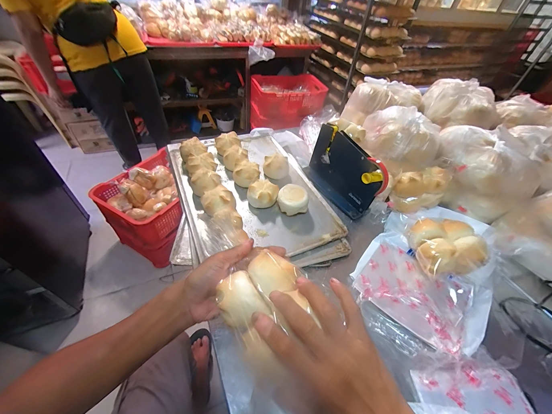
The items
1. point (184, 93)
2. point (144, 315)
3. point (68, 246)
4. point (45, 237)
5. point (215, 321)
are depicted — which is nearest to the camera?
point (144, 315)

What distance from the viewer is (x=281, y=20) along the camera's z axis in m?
1.784

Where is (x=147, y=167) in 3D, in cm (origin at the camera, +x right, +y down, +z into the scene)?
(-68.5, -21.1, 123.5)

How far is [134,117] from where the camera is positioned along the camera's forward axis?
1.555 metres

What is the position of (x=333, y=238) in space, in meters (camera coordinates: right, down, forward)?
(0.130, 0.072, 0.524)

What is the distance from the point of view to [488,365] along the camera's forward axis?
1.188 ft

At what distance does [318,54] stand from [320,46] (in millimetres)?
208

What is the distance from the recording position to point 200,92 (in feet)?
5.759

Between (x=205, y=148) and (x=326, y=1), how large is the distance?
1.824 metres

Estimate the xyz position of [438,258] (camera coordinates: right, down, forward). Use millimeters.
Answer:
(309, 98, 442)

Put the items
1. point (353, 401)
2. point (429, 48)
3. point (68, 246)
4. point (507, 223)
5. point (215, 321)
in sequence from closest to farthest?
point (353, 401) < point (215, 321) < point (507, 223) < point (68, 246) < point (429, 48)

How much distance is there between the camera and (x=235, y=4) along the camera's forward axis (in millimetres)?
1664

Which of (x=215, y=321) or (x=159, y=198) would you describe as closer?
(x=215, y=321)

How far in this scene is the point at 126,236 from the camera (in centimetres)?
117.1

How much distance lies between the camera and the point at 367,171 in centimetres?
53.4

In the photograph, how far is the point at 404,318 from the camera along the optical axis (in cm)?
42.0

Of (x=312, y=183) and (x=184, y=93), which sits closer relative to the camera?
(x=312, y=183)

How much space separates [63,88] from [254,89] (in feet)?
3.850

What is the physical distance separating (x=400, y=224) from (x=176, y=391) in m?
0.624

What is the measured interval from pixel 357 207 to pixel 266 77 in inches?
58.23

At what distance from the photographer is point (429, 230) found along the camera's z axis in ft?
1.559

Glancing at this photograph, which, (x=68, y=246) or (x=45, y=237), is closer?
(x=45, y=237)

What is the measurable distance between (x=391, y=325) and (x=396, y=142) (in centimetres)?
42.2
